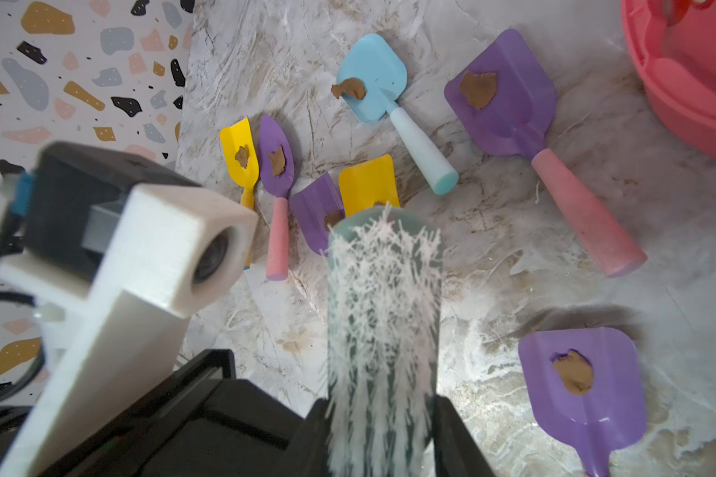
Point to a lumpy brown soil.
(x=573, y=371)
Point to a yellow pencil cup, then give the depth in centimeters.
Can't see any yellow pencil cup
